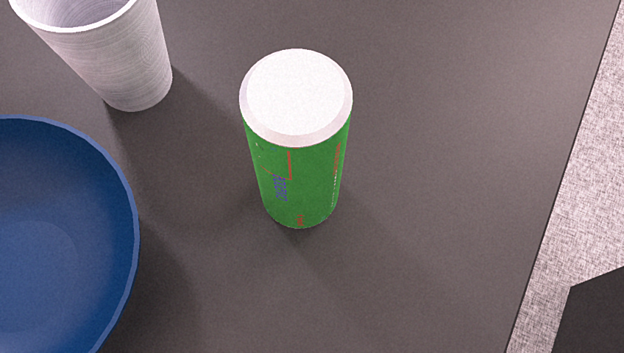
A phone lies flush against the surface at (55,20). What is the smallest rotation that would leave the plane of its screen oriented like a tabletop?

84°.

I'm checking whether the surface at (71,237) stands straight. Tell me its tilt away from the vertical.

84°.

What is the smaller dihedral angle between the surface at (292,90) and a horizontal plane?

0°.

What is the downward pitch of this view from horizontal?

68°.

